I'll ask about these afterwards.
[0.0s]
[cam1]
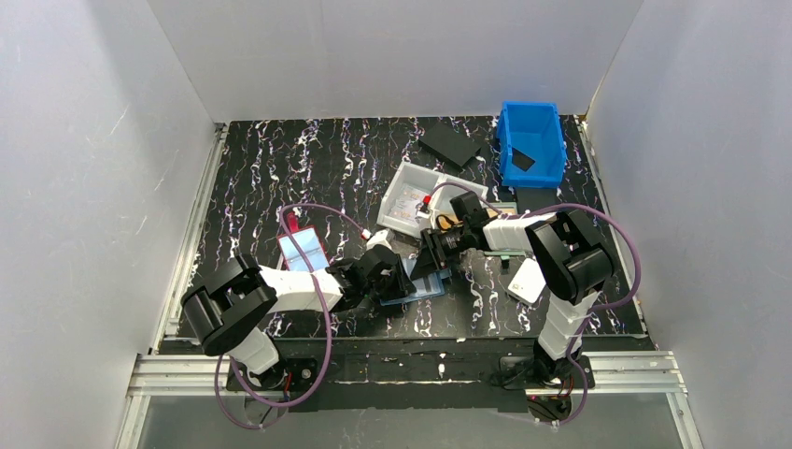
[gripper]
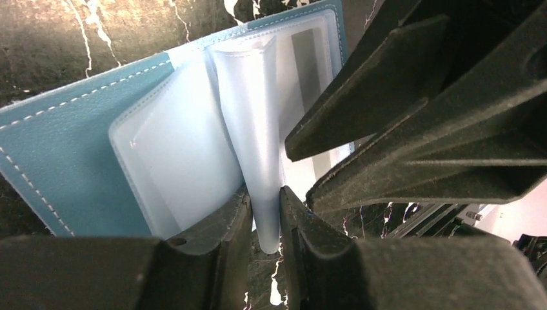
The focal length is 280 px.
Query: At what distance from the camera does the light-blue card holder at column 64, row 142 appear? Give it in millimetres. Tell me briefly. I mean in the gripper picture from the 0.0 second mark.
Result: 90mm.
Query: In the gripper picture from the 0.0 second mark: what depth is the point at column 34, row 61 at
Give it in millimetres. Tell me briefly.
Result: Around 87mm.
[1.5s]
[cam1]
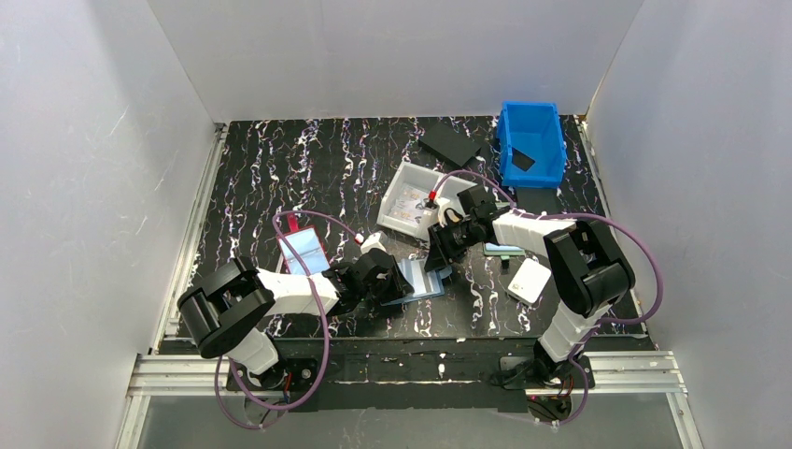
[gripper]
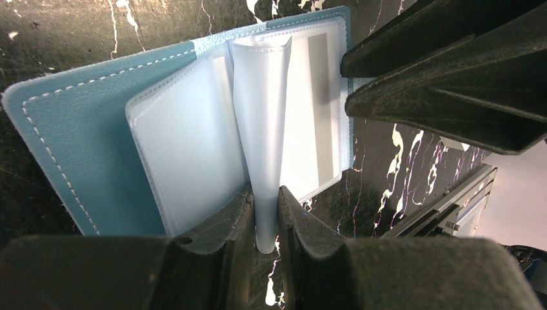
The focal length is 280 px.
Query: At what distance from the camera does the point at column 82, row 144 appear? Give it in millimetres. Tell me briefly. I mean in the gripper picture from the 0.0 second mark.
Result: The depth is 94mm.
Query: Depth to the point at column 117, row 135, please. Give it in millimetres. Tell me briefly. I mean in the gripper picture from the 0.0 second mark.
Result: Maybe 101mm.
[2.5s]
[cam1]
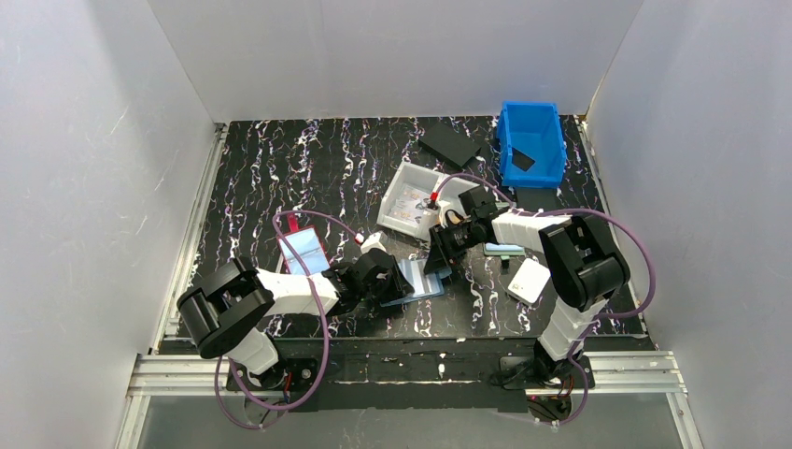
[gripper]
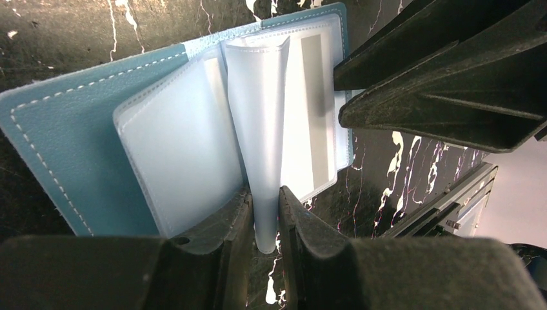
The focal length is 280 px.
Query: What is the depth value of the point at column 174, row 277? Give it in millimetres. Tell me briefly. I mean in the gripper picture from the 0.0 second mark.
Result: Roughly 41mm from the viewpoint.
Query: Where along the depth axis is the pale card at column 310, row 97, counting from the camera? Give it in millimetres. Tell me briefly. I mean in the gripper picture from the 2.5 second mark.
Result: The pale card at column 310, row 97 sits about 145mm away.
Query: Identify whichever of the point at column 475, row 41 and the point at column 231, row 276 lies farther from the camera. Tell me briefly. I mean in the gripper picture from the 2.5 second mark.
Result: The point at column 475, row 41 is more distant.
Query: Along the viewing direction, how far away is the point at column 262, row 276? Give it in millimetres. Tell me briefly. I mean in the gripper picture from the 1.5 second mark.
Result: That's 182mm.
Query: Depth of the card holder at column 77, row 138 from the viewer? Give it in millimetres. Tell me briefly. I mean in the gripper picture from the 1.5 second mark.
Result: It's about 89mm away.
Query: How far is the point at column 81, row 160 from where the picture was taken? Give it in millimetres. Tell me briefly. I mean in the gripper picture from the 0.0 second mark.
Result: 95mm from the camera.
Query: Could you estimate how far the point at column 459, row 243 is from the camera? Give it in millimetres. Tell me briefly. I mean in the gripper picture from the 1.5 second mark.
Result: The point at column 459, row 243 sits about 33mm away.
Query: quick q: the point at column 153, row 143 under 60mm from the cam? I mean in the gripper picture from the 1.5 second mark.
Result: no
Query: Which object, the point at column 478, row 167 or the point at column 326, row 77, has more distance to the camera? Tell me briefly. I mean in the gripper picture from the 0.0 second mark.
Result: The point at column 326, row 77, it's more distant.
